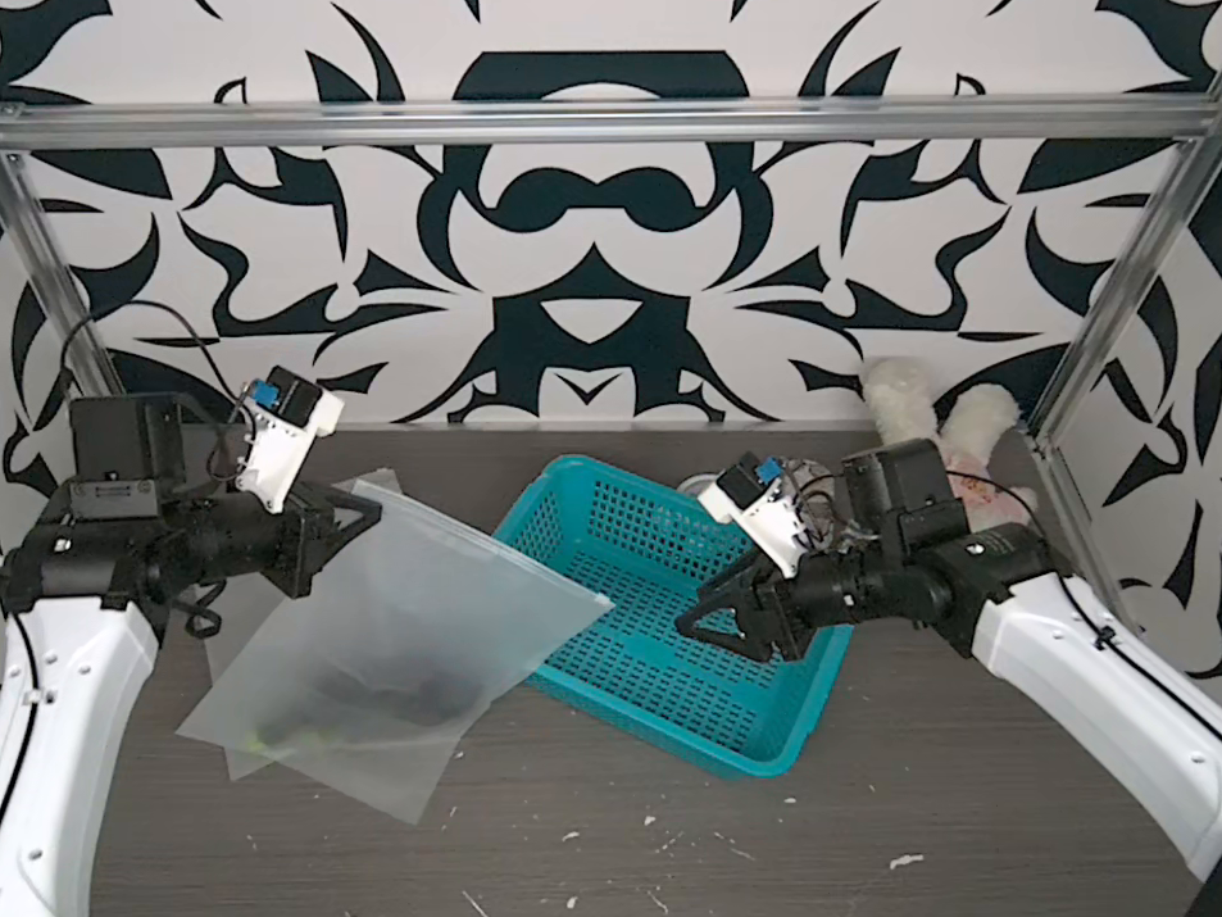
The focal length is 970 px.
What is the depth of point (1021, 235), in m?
1.068
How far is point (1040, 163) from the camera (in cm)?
99.0
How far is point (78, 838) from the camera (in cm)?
45.4
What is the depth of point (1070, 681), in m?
0.534
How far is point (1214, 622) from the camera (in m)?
0.972
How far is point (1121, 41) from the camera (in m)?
0.901
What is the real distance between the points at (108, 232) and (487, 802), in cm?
71.9
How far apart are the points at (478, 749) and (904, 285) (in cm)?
70.9
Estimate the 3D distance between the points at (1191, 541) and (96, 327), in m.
1.224
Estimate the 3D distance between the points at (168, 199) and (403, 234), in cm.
24.3
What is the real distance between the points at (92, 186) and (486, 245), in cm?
40.9
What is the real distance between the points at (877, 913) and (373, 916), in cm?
44.4
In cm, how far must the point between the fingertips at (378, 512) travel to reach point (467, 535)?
7.5
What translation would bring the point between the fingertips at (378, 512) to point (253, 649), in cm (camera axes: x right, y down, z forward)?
-11.9, 11.5, 7.7
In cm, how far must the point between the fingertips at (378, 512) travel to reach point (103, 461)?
21.8
